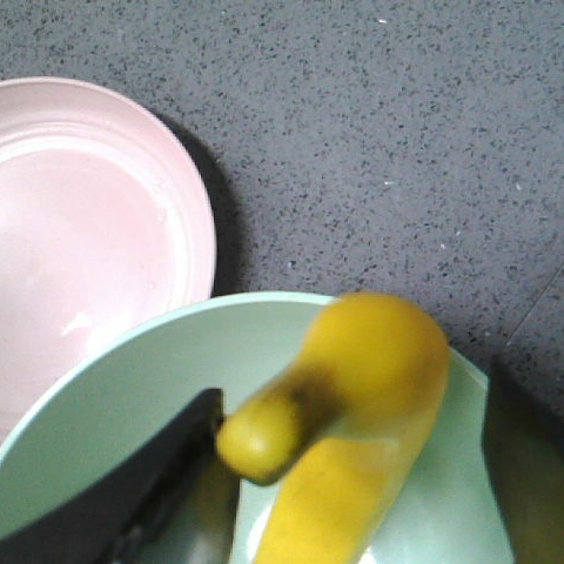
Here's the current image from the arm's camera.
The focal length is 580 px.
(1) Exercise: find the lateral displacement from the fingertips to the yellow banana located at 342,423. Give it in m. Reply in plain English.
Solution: 0.004 meters to the left, more or less.
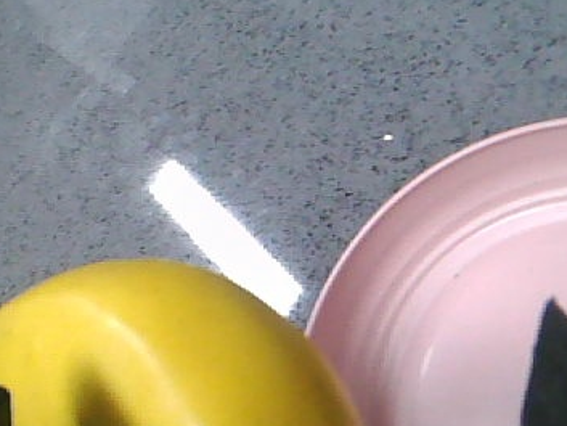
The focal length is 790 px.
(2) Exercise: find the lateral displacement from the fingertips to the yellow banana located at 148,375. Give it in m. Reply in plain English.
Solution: 0.017 meters to the left, more or less.
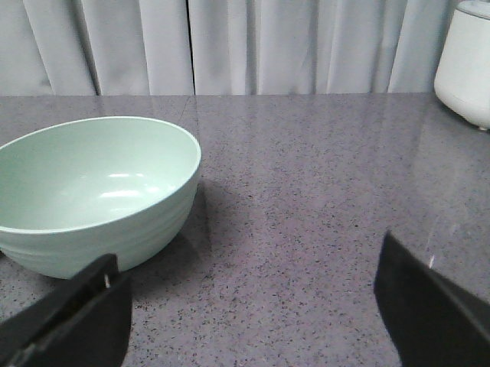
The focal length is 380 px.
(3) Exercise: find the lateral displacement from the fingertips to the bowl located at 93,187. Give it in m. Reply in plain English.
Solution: 0.174 meters to the left, more or less.
